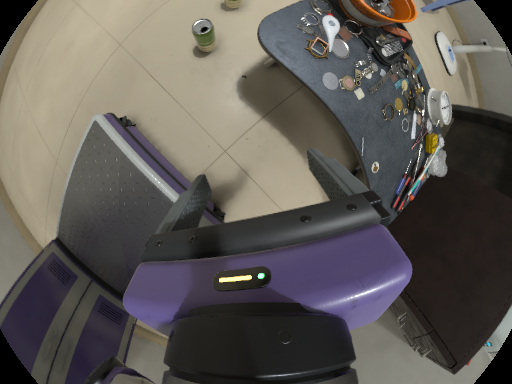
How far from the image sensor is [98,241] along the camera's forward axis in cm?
40.1

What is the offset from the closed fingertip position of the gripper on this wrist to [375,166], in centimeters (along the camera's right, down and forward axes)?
(26.9, -3.5, 14.5)

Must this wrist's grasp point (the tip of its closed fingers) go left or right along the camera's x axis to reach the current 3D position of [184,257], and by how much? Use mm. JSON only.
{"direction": "left", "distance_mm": 31}

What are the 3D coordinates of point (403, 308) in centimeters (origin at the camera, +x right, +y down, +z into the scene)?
(49.5, 39.1, 34.2)

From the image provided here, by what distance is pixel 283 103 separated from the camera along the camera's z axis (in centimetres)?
51.1

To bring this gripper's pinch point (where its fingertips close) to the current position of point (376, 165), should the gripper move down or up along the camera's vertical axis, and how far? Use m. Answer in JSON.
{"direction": "up", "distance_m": 0.038}

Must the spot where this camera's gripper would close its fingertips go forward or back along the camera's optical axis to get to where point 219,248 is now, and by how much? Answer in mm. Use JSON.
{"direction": "back", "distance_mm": 119}

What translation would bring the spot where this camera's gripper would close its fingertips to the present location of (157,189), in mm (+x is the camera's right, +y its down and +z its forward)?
(-236, 16, 188)

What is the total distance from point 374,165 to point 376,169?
0.54 inches

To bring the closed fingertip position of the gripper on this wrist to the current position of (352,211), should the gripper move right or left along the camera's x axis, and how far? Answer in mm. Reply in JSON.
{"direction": "right", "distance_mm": 38}

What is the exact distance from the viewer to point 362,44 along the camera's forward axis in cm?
22.3

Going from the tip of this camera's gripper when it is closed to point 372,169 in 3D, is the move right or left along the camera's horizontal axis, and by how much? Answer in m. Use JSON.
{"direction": "right", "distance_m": 0.261}

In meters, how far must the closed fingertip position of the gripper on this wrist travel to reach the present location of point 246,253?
0.13

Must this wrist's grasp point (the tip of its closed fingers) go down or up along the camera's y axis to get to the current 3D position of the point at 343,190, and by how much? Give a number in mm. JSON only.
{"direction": "down", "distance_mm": 21}

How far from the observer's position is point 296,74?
0.25 meters

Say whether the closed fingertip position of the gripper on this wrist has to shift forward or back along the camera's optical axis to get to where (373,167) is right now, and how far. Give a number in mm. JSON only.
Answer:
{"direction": "forward", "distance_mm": 146}

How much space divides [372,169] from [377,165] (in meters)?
0.02

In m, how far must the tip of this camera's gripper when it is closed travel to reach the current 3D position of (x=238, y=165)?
0.40

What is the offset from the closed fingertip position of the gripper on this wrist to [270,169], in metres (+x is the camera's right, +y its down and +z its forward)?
(0.048, -0.054, 0.407)
